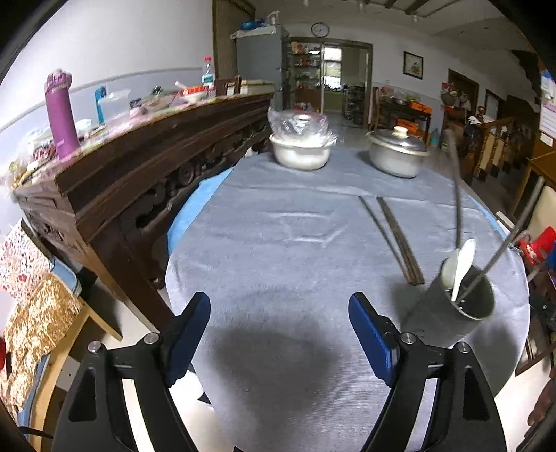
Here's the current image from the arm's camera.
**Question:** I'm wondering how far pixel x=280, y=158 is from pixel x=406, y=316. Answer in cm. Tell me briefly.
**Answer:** The distance from pixel x=406, y=316 to pixel x=280, y=158 is 48.7 cm.

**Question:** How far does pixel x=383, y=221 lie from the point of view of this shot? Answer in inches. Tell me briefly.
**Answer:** Pixel x=383, y=221 appears at a camera distance of 15.0 in.

